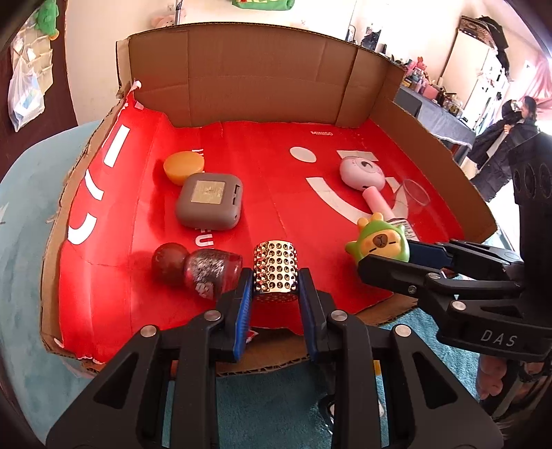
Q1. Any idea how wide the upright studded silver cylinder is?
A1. 2.4 cm

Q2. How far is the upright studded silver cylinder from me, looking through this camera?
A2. 10.7 cm

